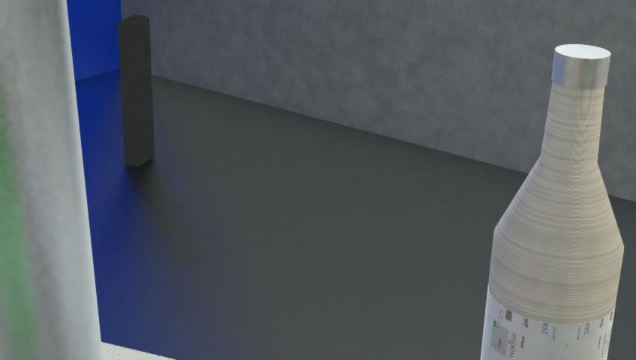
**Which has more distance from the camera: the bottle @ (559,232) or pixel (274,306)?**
Pixel (274,306)

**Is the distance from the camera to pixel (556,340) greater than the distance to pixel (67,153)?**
Yep

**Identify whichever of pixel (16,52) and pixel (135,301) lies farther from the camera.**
Pixel (135,301)

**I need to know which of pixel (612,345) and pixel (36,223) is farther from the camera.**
Pixel (612,345)

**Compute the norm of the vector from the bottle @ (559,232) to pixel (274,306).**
184.6 centimeters

